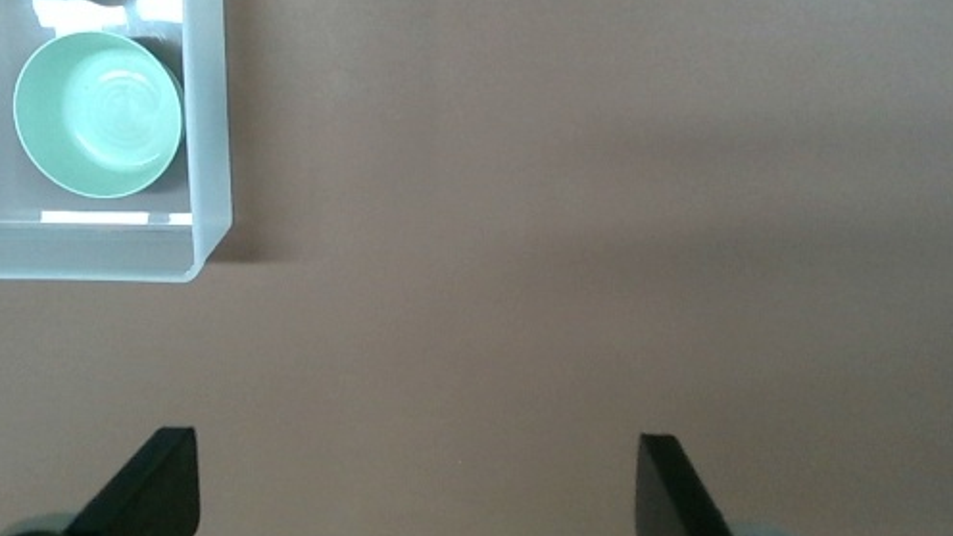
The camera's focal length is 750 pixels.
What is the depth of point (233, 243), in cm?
59.3
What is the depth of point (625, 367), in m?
0.61
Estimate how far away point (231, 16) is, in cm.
56.1
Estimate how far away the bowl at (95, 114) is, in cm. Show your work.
True size ≈ 12.1 cm
Edges: (98, 31), (98, 196)
Size in pixels = 196 - 31 = 165 px
Depth = focal length * true size / size in pixels = 750 * 12.1 / 165 = 55.0 cm
